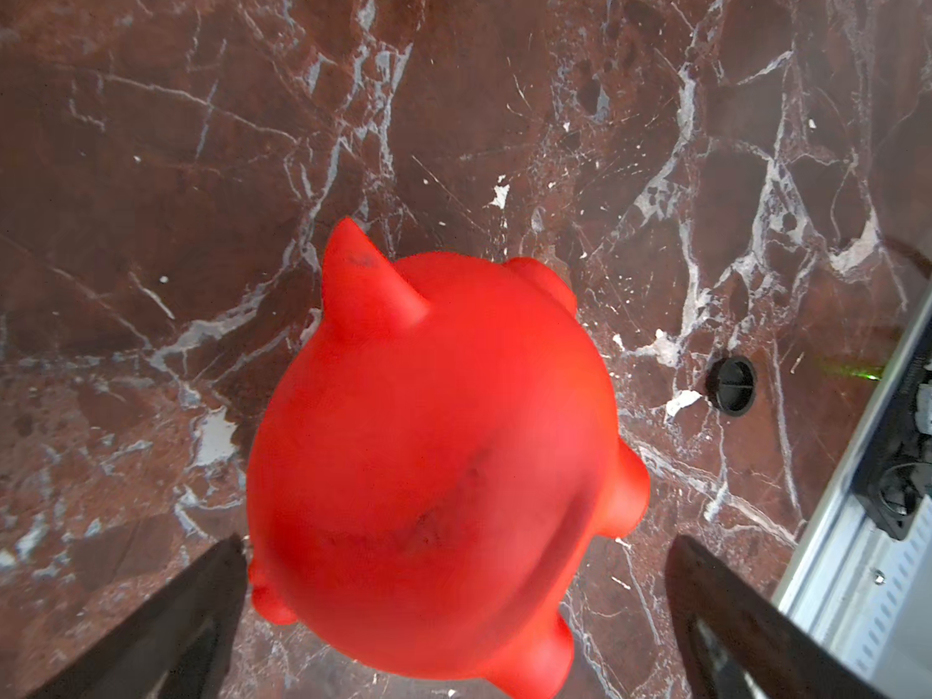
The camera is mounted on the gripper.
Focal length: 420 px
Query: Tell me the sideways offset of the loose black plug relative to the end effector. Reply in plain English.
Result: Lining my fingers up with the loose black plug takes a sideways move of 17.2 centimetres right.
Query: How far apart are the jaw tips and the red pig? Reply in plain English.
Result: Measured at the fingertips, my distance to the red pig is 2.7 centimetres.
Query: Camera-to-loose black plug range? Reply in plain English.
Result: Measured from the camera, the loose black plug is 25.7 centimetres away.
